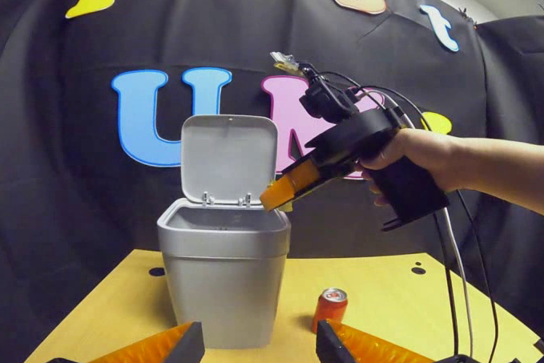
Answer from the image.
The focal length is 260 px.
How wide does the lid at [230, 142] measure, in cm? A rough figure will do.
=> Around 19 cm.
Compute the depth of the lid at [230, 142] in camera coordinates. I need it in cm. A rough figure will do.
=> Around 48 cm.
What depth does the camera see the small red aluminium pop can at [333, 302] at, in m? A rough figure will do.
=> Around 0.44 m.
